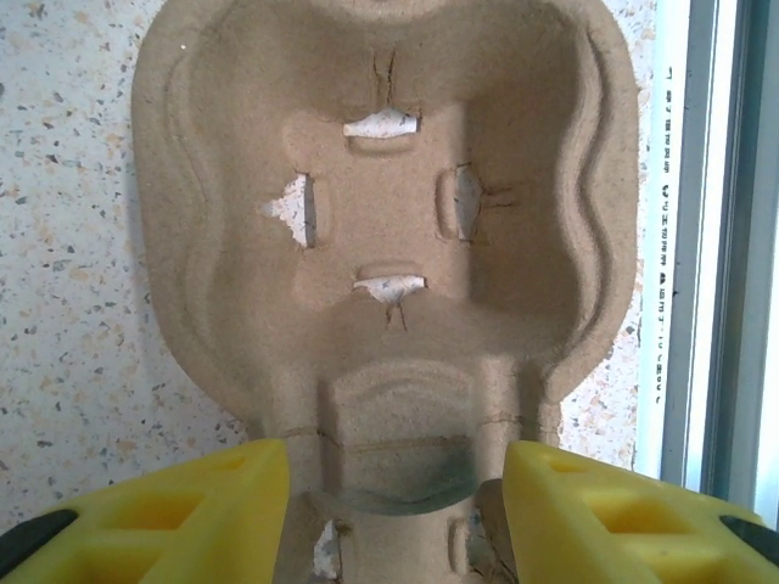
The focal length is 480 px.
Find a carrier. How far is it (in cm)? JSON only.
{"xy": [390, 219], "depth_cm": 13.9}
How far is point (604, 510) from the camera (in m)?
0.070
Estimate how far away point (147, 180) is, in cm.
9.4
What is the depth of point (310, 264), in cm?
14.0
